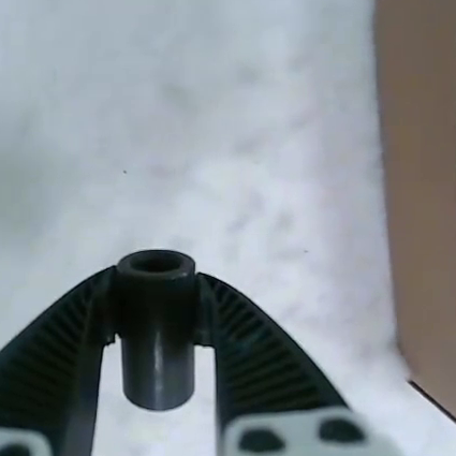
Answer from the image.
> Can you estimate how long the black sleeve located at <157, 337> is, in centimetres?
It's about 4.2 centimetres long.
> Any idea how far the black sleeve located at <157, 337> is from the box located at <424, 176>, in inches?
4.2 inches
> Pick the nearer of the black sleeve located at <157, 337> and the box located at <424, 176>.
The black sleeve sits closer.
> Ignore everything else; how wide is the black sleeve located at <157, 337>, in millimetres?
Just about 22 millimetres.
